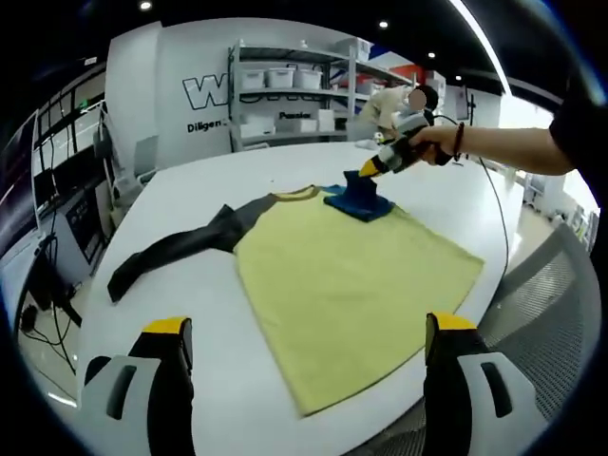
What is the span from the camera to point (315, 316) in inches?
8.50

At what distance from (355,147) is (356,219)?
0.89 metres

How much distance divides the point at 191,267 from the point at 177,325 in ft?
0.76

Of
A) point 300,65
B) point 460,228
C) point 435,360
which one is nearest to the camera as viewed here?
point 435,360

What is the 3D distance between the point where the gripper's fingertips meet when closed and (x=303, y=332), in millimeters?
96

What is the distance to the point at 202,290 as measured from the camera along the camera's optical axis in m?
0.24

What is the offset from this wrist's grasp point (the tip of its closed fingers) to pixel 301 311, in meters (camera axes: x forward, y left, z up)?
(0.098, 0.007, -0.045)

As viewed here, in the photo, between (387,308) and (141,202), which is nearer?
(387,308)

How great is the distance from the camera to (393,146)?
1.235ft

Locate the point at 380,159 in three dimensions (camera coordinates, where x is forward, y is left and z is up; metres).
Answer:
(0.398, -0.153, 0.152)

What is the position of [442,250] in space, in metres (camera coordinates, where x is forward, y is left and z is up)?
(0.305, -0.239, -0.038)

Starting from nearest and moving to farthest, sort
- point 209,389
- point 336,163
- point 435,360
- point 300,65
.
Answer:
point 435,360 → point 209,389 → point 336,163 → point 300,65

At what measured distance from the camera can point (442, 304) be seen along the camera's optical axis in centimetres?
21.4

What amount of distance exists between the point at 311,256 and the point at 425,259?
18.7cm

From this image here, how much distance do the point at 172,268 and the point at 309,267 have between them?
224 mm

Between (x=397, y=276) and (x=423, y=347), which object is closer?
(x=423, y=347)

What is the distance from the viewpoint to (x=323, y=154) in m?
0.92

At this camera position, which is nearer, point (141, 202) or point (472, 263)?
point (472, 263)

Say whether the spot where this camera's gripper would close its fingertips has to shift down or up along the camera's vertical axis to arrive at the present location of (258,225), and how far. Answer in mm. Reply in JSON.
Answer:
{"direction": "up", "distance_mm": 57}

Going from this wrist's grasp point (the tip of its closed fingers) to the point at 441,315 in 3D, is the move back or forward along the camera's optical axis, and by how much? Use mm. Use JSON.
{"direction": "back", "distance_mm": 42}

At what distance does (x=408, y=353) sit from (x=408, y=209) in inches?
14.03

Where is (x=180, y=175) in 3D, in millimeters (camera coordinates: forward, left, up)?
(737, 569, 239)

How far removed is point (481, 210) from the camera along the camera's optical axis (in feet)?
1.51

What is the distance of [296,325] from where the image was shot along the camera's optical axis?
0.675 feet

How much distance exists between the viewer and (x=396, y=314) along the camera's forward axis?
0.21 m

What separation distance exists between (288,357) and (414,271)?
0.705ft

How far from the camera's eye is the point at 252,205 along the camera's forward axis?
0.45 meters
